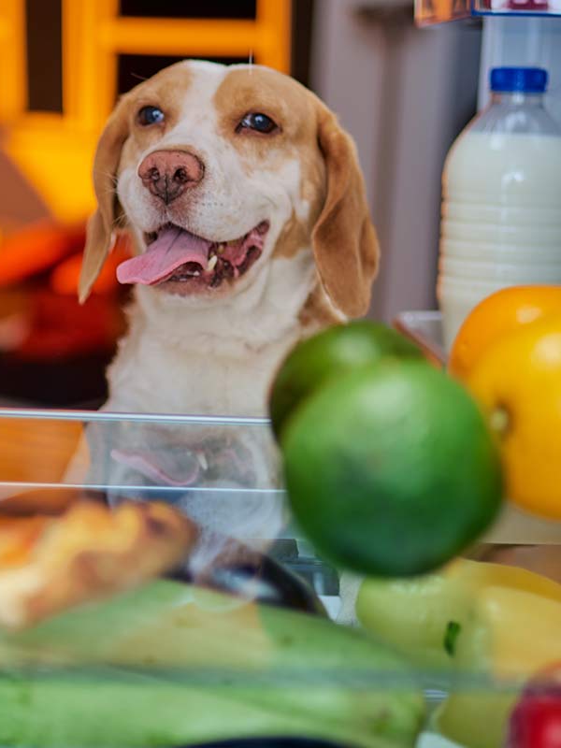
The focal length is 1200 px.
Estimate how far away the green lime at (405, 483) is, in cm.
47.1
